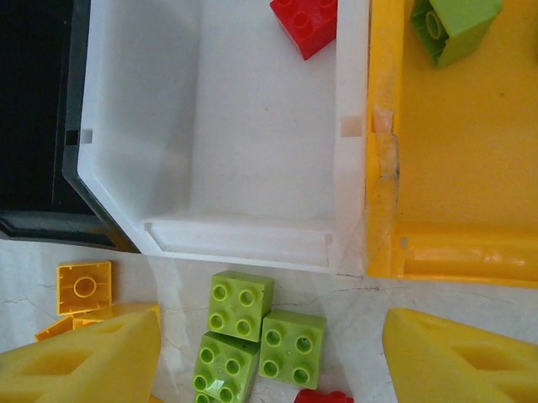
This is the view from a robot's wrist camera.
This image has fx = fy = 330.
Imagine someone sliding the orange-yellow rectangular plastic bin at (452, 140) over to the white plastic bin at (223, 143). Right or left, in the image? Left.
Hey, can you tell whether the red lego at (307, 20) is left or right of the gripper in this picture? Right.
